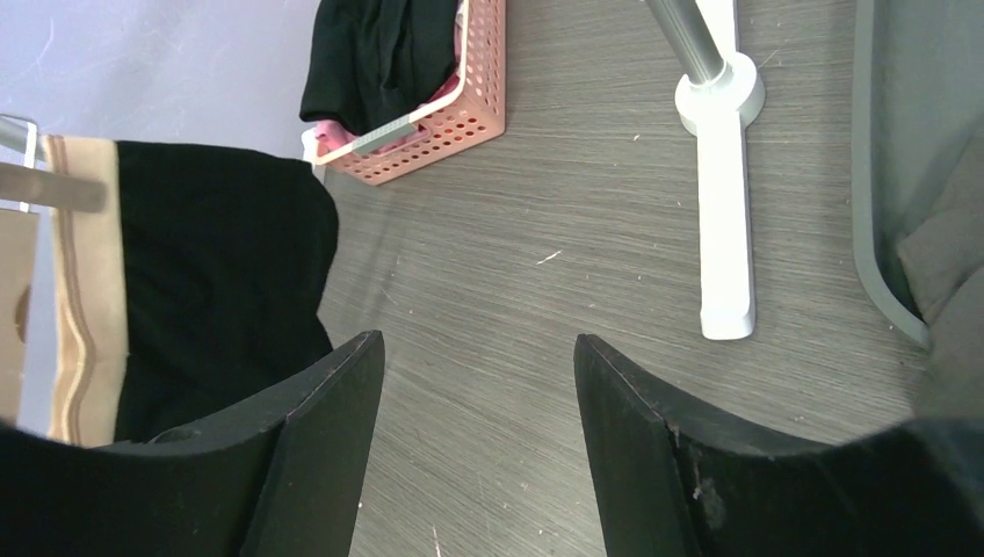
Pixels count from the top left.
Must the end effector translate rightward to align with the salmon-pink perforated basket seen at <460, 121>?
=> no
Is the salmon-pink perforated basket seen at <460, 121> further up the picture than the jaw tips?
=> yes
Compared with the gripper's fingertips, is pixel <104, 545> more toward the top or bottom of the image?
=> bottom
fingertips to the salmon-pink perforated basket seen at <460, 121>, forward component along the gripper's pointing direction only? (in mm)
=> 350 mm
